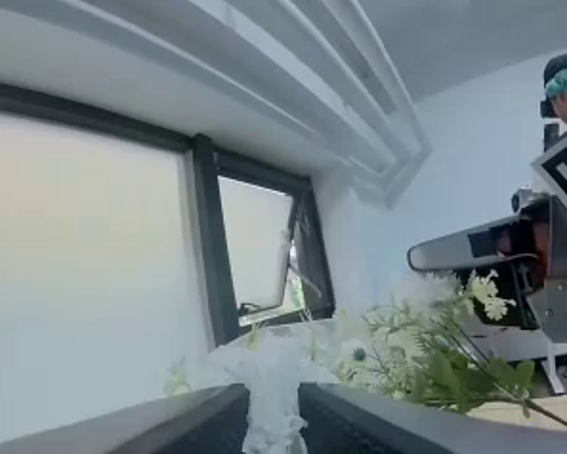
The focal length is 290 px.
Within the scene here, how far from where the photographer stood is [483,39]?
210.5 cm

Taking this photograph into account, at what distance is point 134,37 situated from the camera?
71.6 cm

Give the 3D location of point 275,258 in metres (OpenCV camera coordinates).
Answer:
(-0.046, 0.195, 1.768)

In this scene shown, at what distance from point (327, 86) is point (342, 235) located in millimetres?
880

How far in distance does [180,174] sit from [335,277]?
1107 mm

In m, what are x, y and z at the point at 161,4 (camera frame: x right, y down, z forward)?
(-0.377, -0.721, 0.756)

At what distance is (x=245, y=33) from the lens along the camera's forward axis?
99.6 centimetres

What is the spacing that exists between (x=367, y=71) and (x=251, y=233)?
200.4 cm

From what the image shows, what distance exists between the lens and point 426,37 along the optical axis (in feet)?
7.866

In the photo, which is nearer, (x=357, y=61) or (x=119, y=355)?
(x=119, y=355)

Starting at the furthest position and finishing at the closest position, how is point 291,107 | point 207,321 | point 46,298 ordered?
1. point 291,107
2. point 207,321
3. point 46,298

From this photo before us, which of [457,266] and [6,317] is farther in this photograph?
[6,317]

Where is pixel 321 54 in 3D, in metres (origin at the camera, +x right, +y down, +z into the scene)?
(0.165, -0.725, 1.117)

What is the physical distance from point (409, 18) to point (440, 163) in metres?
1.391

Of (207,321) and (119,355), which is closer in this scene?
(119,355)

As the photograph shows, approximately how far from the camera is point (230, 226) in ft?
4.714

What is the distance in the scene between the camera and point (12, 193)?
0.632m

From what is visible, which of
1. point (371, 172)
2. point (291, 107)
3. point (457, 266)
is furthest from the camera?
point (371, 172)

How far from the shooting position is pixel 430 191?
7.778ft

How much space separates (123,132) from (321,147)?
3.328ft

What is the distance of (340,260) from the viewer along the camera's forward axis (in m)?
1.762

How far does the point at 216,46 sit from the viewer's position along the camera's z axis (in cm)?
99.3

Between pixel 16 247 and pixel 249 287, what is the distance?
3.669 ft
